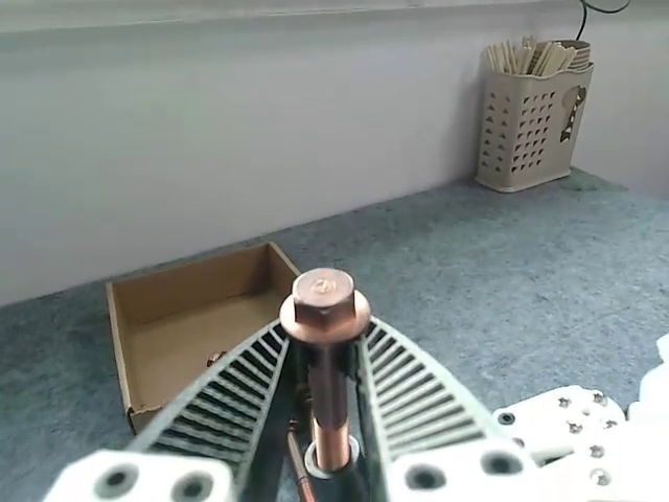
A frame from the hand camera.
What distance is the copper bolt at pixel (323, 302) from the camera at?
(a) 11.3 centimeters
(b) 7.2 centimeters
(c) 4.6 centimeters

a

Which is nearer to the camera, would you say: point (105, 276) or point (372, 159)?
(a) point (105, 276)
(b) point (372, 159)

a

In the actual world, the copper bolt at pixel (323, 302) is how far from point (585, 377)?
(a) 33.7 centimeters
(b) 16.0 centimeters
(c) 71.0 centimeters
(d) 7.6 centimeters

a

